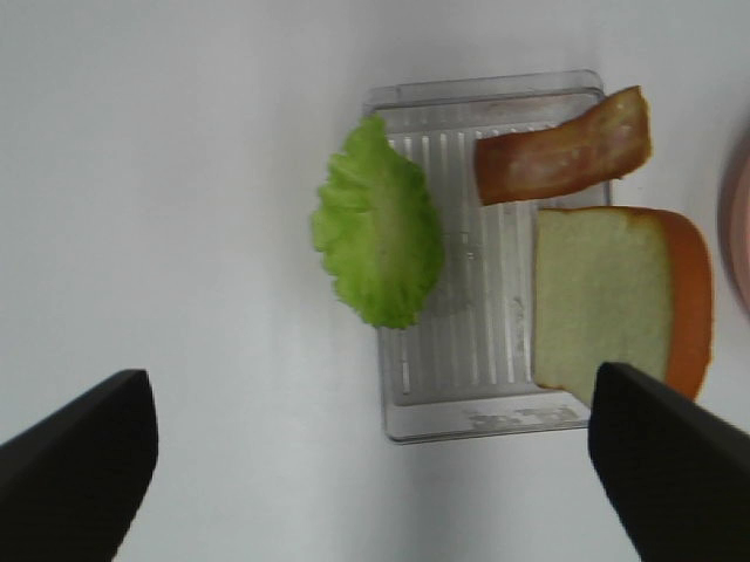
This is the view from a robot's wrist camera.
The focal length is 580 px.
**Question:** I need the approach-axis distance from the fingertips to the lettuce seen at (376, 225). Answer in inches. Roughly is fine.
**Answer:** 8

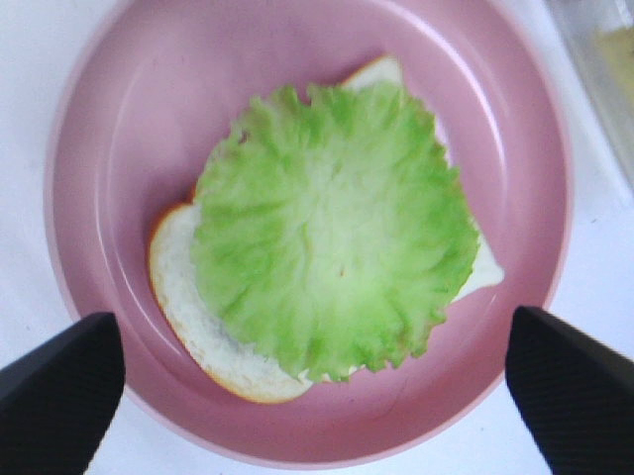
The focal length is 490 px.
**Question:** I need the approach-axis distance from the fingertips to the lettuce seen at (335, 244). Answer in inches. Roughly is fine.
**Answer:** 3

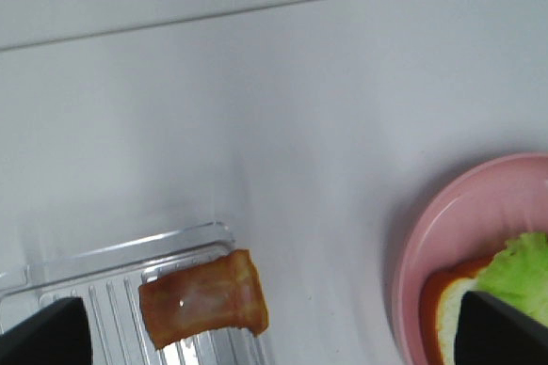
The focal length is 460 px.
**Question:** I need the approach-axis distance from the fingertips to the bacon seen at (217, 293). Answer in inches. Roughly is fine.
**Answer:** 6

